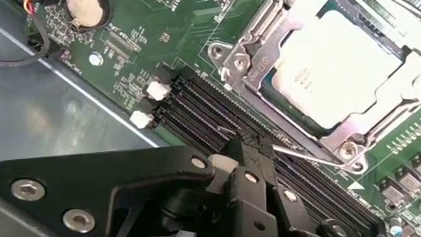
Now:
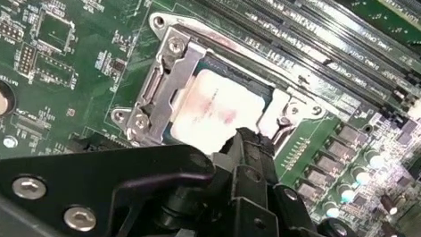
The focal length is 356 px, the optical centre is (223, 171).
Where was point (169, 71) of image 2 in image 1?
[288, 7]
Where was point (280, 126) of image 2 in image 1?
[402, 100]
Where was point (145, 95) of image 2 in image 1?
[254, 30]
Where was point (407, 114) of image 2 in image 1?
out of view
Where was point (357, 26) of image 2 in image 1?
out of view
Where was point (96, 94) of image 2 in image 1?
[198, 21]
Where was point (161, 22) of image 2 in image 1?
out of view
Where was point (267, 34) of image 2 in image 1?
out of view
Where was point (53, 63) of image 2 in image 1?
out of view
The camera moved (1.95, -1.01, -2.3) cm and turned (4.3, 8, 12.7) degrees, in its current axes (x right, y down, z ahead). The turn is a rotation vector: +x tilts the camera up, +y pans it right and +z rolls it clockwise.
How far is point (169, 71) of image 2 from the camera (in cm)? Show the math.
Match in image 1: (288, 7)
Lens distortion: small
With the camera's turn undone = (288, 7) rotated by (-4.3, -8, -12.7) degrees = (204, 35)
Shift in y = 35 - 71 = -36 px
Pixels from centre = 35 - 171 = -136 px
Depth = (focal length * move down - pixels from centre * move ahead) / shift = (356 * (-1.01) - (-136) * (-2.3)) / (-36) = (-359.56 - 312.8) / (-36) = -672.36 / (-36) = 18.7 cm
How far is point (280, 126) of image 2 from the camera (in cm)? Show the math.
Match in image 1: (402, 100)
Lens distortion: small
With the camera's turn undone = (402, 100) rotated by (-4.3, -8, -12.7) degrees = (326, 101)
Shift in x = 326 - 280 = 46 px
Pixels from centre = 326 - 223 = 103 px
Depth = (focal length * move right - pixels from centre * move ahead) / shift = (356 * 1.95 - 103 * (-2.3)) / 46 = (694.2 - (-236.9)) / 46 = 931.1 / 46 = 20.2 cm
